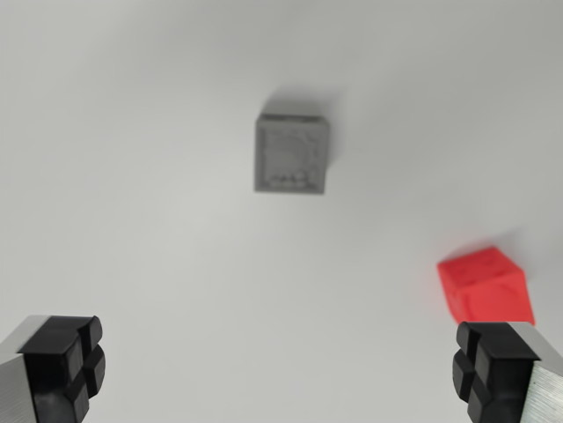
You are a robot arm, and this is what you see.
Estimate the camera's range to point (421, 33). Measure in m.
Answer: 0.352 meters.
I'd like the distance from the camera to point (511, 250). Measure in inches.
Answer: 16.0 inches.
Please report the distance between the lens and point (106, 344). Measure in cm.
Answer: 44.1 centimeters.
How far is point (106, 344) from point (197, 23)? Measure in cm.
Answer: 31.1 centimeters.
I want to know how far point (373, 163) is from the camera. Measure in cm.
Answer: 38.4 centimeters.
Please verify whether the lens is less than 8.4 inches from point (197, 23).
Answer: No.
